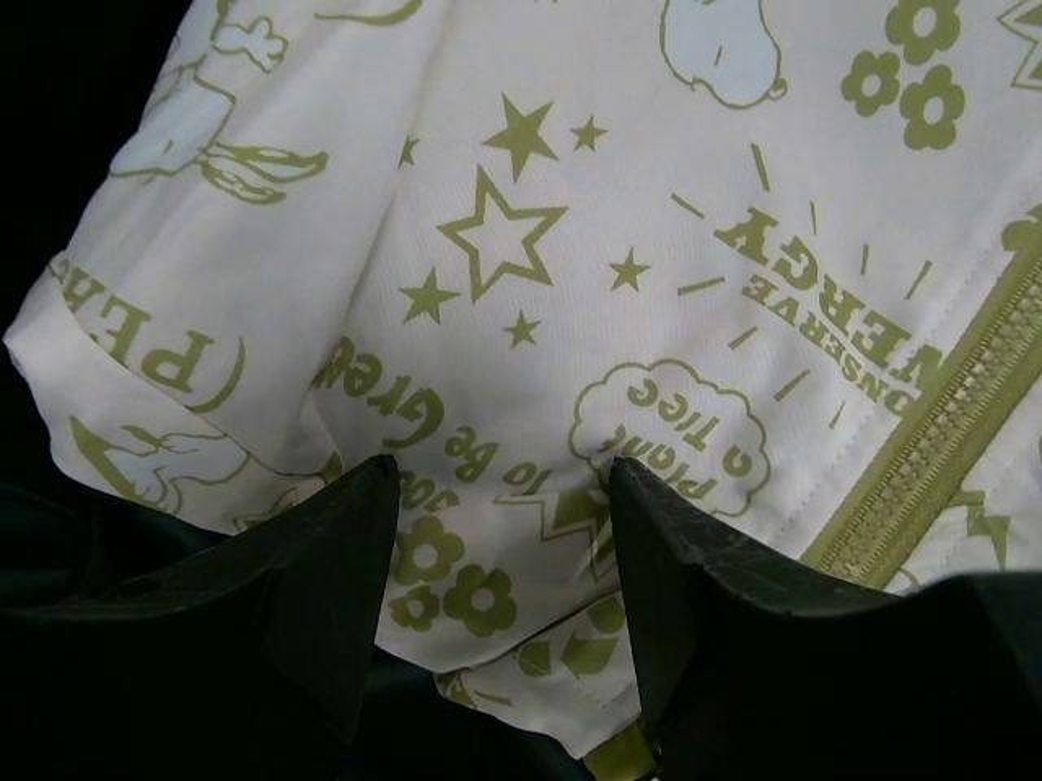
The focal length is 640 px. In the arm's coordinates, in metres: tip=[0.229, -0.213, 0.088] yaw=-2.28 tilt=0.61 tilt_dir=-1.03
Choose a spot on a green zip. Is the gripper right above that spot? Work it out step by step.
Green zip: at (993, 366)
Where the gripper would land: (500, 469)
Offset right in the picture ~ 0.106 m
Offset up in the picture ~ 0.025 m
Picture right, in the arm's axes = (cos(yaw), sin(yaw)) = (cos(-2.28), sin(-2.28)) = (-0.651, -0.759)
Picture up, in the arm's axes = (-sin(yaw), cos(yaw)) = (0.759, -0.651)
Move = offset right * picture right + offset up * picture up = 0.106 * (-0.651, -0.759) + 0.025 * (0.759, -0.651) = (-0.050, -0.097) m
Target = tip + move = (0.229, -0.213) + (-0.050, -0.097) = (0.179, -0.310) m
Length of the move = sqrt((-0.050)**2 + (-0.097)**2) = 0.109 m
Lined up (within 0.02 m)? 0.109 >= 0.02, so no
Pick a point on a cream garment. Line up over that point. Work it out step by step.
Cream garment: at (505, 244)
Where the gripper would land: (500, 469)
Offset right in the picture ~ 0.000 m
Offset up in the picture ~ 0.052 m
Picture right, in the arm's axes = (cos(yaw), sin(yaw)) = (cos(-2.28), sin(-2.28)) = (-0.651, -0.759)
Picture up, in the arm's axes = (-sin(yaw), cos(yaw)) = (0.759, -0.651)
Move = offset right * picture right + offset up * picture up = 0.000 * (-0.651, -0.759) + 0.052 * (0.759, -0.651) = (0.039, -0.034) m
Target = tip + move = (0.229, -0.213) + (0.039, -0.034) = (0.268, -0.247) m
Length of the move = sqrt(0.039**2 + (-0.034)**2) = 0.052 m
Lined up to begin with (within 0.02 m)? 0.052 >= 0.02, so no
